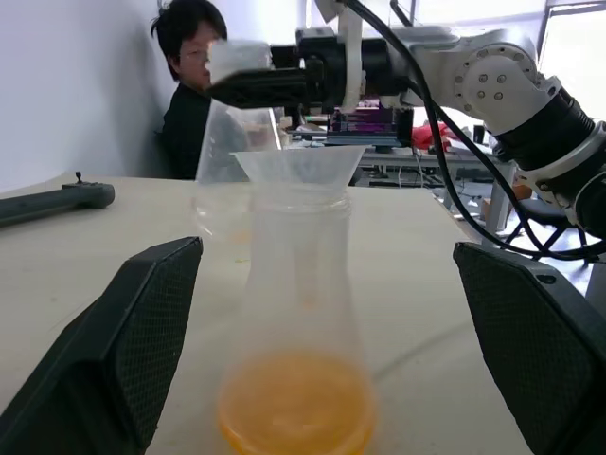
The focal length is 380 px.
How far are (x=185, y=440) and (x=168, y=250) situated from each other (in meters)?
0.15

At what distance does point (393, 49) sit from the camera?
0.872ft

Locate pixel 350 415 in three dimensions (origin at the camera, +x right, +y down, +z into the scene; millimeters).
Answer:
(26, 101, 202)

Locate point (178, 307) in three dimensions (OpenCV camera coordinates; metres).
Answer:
(-0.027, 0.017, 0.082)

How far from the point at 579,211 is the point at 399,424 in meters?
0.22

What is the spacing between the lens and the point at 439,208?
2.091 ft

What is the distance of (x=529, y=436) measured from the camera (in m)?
0.07

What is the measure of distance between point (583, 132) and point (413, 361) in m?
0.21

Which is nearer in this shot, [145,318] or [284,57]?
[145,318]

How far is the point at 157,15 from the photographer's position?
980 millimetres

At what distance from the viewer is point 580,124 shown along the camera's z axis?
267 millimetres

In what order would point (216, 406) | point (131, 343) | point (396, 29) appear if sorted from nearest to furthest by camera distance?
point (131, 343) < point (216, 406) < point (396, 29)

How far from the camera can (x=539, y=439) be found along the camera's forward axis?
0.221ft

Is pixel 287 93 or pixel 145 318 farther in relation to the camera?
pixel 287 93

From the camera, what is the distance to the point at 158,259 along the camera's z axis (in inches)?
2.96

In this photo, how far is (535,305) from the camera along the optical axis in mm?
68

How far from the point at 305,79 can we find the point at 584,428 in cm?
24.4

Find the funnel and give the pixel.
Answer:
[298, 163]
